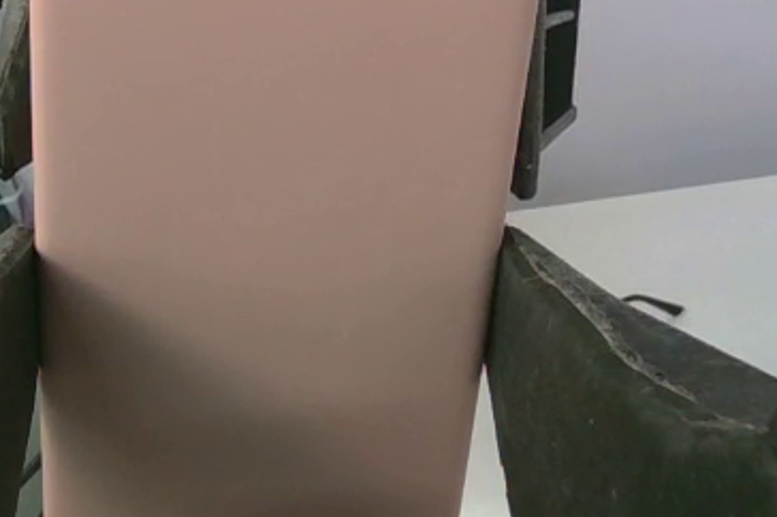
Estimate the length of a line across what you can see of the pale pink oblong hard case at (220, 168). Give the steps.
Physical size ≈ 6.4 cm
Edge pixels: (37, 168), (509, 168)
Size in pixels = 509 - 37 = 472 px
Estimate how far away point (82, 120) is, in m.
0.122
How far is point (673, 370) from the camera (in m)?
0.089
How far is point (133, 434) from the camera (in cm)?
14.0
